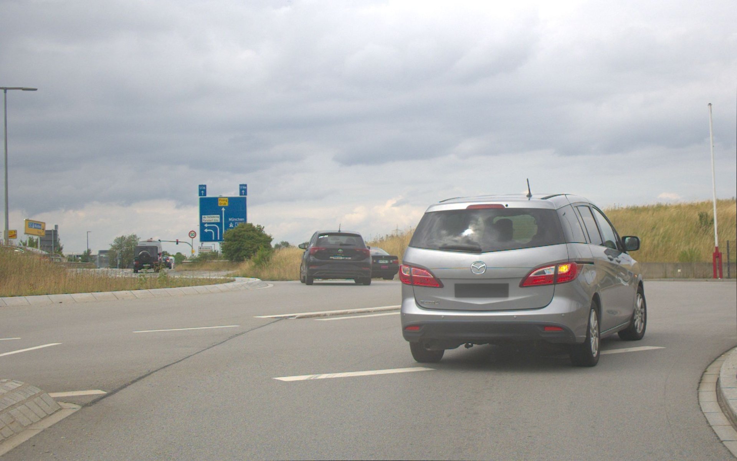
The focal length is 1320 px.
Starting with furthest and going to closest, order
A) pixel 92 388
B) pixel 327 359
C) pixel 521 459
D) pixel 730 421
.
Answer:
pixel 327 359 → pixel 92 388 → pixel 730 421 → pixel 521 459

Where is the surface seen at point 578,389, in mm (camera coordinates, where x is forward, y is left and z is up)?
(10770, -1737, -1332)

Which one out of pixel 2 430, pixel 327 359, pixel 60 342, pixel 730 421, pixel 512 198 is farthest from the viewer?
pixel 60 342

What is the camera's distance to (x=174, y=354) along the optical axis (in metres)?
13.7

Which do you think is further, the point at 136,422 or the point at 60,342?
the point at 60,342

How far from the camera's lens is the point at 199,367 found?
12281mm

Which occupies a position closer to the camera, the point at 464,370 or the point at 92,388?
the point at 92,388

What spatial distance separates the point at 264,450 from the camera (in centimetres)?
812

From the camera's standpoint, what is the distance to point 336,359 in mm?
12969

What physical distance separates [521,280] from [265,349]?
3.81 meters

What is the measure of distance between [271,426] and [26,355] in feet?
18.5

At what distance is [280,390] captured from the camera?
10.7m

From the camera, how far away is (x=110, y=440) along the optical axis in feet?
27.6

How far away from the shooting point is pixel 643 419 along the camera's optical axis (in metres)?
9.28

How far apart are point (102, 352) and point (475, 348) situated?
442cm

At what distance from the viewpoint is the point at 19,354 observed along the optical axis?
14.0m

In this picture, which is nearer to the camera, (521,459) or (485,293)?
(521,459)

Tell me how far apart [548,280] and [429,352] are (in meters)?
1.32

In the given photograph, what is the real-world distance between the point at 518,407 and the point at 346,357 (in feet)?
11.9

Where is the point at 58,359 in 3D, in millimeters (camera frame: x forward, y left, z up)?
(13385, 3124, -1347)

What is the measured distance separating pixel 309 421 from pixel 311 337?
648 centimetres

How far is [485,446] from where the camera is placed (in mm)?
8225

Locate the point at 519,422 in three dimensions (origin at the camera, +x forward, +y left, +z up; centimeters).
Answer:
(918, -107, -136)
